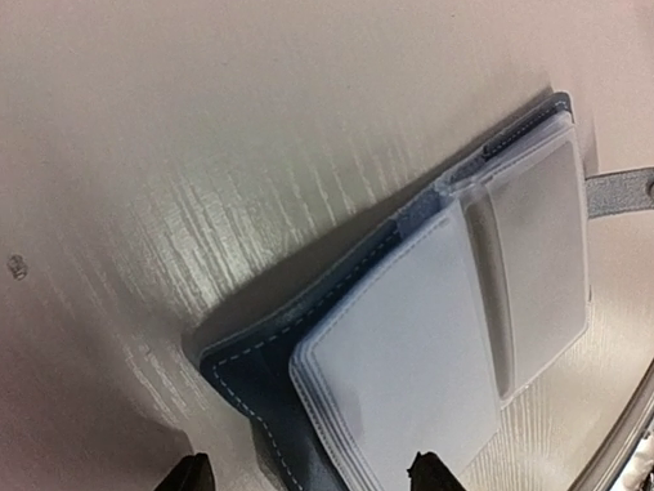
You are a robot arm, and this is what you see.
pixel x=491, y=400 vs pixel x=122, y=97 depth delta: 7.6 centimetres
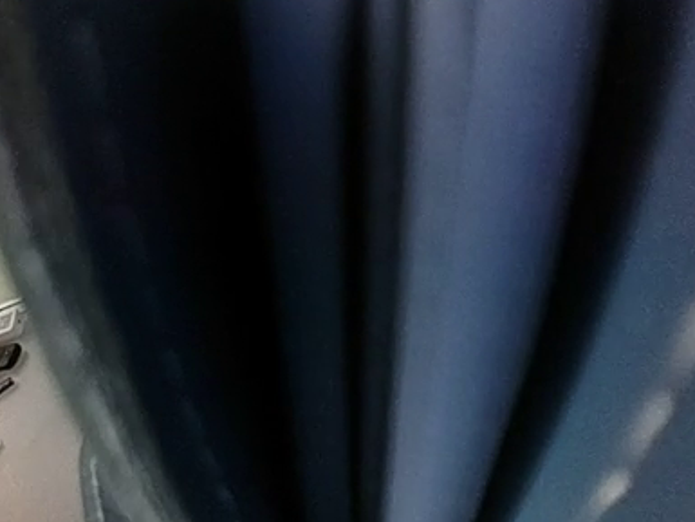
pixel x=46, y=450 vs pixel x=186, y=517 depth delta: 53.8 centimetres
